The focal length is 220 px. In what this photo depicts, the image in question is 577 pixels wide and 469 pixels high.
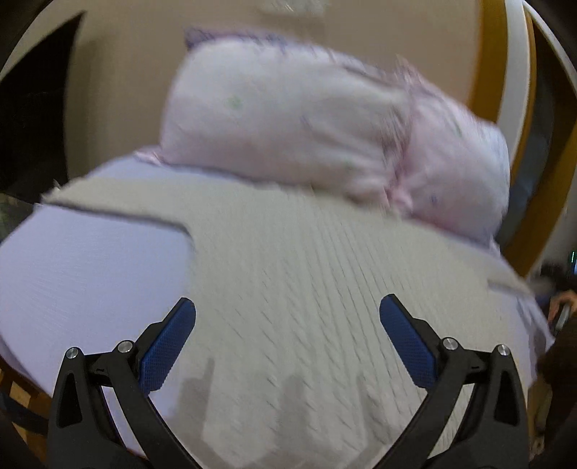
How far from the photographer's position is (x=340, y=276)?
26.3 centimetres

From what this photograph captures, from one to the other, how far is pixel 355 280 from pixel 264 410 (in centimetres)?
18.5

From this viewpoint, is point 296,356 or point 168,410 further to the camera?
point 296,356

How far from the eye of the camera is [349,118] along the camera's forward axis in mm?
397

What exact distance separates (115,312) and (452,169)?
0.695m

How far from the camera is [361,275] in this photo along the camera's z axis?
0.891 feet

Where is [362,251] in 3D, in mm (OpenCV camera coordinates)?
(118, 15, 318)

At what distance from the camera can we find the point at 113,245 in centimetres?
21.9

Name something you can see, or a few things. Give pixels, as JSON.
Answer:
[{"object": "beige cable-knit sweater", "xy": [307, 288]}, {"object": "bed", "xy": [90, 271]}]

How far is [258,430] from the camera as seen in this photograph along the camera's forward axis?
0.361ft

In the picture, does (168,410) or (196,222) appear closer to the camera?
(168,410)

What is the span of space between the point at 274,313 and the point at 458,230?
0.624 metres

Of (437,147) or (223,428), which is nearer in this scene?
(223,428)

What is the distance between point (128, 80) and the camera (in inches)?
17.54

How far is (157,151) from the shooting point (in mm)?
470

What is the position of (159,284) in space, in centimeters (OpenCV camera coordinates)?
(-12.3, 4.3, 19.7)

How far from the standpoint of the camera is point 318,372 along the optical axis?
157mm

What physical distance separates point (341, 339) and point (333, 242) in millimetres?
160
